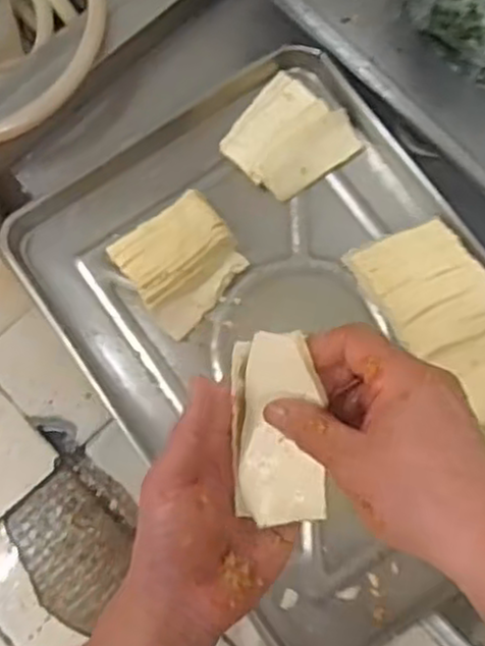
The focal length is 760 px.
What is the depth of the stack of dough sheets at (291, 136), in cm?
84.5
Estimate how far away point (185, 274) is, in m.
0.785
